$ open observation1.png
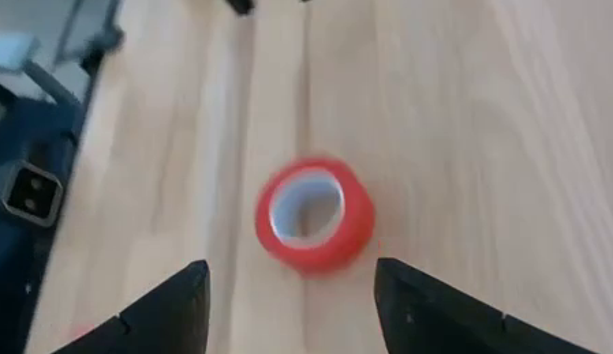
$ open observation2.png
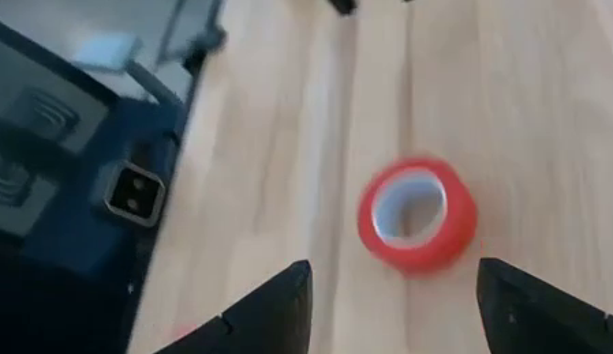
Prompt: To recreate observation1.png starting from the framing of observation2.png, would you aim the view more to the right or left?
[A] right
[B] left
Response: [A] right

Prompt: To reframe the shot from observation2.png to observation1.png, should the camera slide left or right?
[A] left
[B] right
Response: [B] right

